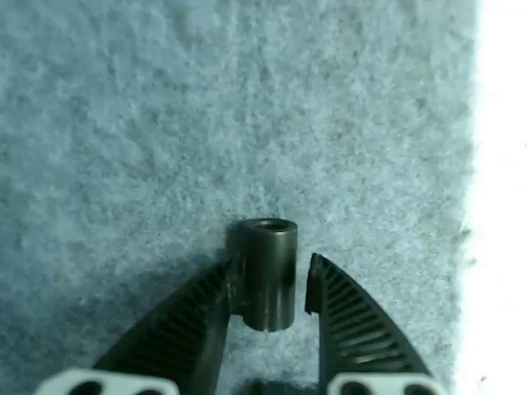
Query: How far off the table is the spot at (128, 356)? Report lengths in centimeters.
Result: 4.4
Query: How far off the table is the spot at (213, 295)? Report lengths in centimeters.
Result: 2.6
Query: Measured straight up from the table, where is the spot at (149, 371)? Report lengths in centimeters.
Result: 4.9
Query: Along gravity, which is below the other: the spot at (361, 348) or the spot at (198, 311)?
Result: spot at (198, 311)
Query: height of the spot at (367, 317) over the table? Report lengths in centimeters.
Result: 4.3
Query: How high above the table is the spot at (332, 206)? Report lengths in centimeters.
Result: 0.0
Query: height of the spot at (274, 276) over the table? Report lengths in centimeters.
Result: 1.7
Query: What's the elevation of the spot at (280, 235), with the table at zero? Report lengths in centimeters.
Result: 1.7
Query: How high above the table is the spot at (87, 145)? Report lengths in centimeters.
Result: 0.0
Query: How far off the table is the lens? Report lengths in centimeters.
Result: 12.1
